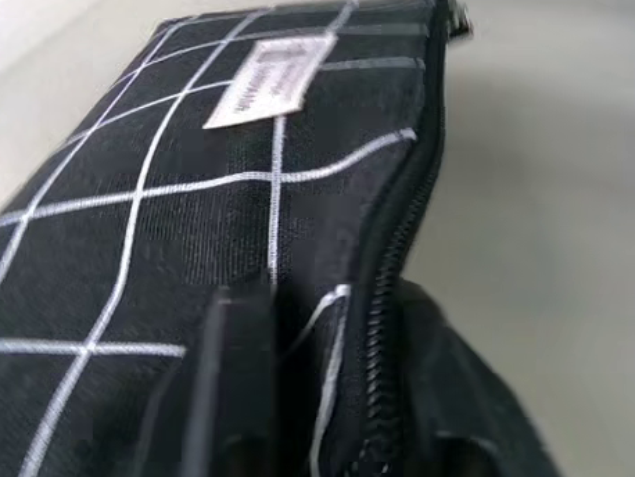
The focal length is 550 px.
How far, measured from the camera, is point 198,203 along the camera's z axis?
0.381 ft

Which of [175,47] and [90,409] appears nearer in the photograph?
[90,409]

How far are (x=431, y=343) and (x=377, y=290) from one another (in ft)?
0.037

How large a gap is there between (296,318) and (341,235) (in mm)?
17

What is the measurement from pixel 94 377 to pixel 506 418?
0.217 feet

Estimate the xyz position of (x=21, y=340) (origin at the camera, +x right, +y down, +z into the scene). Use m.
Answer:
(-0.057, 0.019, 0.099)

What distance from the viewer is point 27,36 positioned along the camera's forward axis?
0.243 metres

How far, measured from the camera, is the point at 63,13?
0.265 meters

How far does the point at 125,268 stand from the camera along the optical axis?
0.109 m

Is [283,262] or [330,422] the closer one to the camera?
[330,422]

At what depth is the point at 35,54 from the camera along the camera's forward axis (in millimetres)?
232

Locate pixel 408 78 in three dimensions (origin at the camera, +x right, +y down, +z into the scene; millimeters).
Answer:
(21, -37, 130)

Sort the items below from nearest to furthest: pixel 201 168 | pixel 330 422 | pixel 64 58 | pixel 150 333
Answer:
pixel 330 422 → pixel 150 333 → pixel 201 168 → pixel 64 58

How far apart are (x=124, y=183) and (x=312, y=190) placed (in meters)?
0.048

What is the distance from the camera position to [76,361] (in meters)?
0.094

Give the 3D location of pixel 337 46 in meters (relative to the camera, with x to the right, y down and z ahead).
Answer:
(0.005, -0.053, 0.154)

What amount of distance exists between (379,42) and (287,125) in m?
0.041

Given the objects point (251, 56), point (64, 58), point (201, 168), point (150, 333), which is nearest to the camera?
point (150, 333)

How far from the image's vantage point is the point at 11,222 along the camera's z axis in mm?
127

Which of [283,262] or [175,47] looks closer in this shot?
[283,262]

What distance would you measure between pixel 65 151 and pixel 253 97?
0.054 meters

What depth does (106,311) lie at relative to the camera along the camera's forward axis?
0.103 meters

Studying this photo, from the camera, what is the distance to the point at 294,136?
12.4 cm
